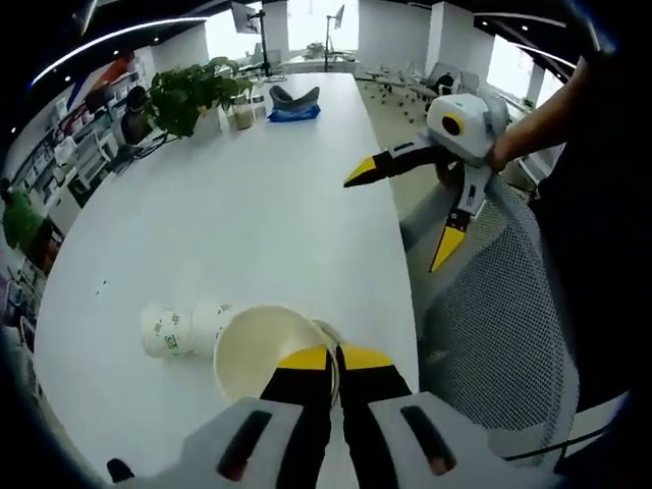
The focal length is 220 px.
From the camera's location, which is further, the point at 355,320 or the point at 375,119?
the point at 375,119

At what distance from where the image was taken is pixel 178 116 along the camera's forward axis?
44.9 cm

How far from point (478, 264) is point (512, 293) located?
0.225 ft

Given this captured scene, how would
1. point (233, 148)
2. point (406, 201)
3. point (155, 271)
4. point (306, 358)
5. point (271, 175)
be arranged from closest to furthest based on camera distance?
1. point (306, 358)
2. point (155, 271)
3. point (271, 175)
4. point (233, 148)
5. point (406, 201)

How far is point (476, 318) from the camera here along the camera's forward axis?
0.719ft

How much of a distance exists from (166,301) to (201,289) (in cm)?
7.2

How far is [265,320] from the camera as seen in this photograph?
0.108 metres

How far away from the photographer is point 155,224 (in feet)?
1.182

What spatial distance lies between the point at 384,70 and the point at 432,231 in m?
4.856

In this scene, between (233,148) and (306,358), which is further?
(233,148)

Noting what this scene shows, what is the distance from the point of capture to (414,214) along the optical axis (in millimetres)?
341

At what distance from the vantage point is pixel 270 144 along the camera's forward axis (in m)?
0.539

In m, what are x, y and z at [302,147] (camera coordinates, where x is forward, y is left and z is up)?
(0.522, 0.076, 0.253)

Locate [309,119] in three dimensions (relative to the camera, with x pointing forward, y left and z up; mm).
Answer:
(644, 74, 422)

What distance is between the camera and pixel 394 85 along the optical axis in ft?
9.289

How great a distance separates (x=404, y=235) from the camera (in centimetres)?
35.9

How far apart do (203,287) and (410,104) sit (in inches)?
165.67

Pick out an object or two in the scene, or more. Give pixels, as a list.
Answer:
- grey mesh office chair (508,326)
